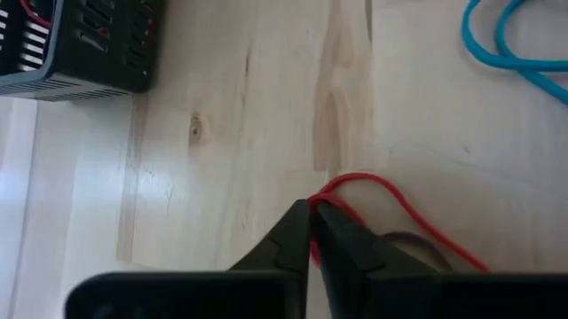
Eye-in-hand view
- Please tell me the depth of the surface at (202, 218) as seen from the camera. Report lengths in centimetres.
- 14.0 centimetres.
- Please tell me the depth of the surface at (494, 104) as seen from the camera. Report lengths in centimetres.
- 9.3 centimetres.
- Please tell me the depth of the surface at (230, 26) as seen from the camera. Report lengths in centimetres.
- 14.0 centimetres.
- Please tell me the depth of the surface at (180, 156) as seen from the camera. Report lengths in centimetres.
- 14.8 centimetres.
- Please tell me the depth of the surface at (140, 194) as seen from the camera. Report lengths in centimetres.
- 15.9 centimetres.
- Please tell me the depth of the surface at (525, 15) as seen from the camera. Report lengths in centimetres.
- 9.1 centimetres.
